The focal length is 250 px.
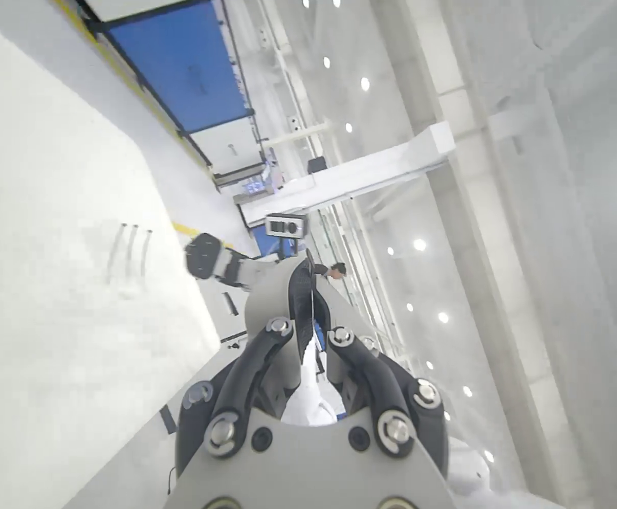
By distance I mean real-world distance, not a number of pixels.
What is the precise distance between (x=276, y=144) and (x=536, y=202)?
4098 mm

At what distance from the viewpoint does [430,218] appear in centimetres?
327.2

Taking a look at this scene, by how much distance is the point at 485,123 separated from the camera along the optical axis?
7.751ft

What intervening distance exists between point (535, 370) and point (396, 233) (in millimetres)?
2531

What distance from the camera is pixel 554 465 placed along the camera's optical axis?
90.86 inches

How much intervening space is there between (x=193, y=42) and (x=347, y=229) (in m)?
4.079

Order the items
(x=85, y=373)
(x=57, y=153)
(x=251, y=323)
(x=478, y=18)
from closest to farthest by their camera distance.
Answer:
(x=251, y=323)
(x=85, y=373)
(x=57, y=153)
(x=478, y=18)

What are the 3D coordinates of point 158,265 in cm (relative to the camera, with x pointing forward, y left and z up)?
(52.0, 33.4, -2.4)

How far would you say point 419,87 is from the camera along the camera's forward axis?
2857mm

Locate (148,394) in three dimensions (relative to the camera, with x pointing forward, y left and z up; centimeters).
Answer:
(34.3, 25.0, -21.6)

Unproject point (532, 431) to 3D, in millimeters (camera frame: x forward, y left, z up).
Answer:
(2546, -2750, -2143)

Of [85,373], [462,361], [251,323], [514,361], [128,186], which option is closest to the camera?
[251,323]

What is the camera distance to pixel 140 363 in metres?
0.358

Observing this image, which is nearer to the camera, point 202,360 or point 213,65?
point 202,360

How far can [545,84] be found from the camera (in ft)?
5.815

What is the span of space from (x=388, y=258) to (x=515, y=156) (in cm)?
256.7

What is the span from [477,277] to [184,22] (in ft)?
12.252

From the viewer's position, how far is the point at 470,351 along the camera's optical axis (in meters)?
3.184

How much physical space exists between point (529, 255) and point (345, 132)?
337.5cm

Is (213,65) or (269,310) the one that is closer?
(269,310)

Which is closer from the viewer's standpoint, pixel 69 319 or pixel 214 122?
pixel 69 319

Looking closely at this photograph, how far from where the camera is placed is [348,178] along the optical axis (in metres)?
2.973

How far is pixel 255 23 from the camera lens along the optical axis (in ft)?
13.783
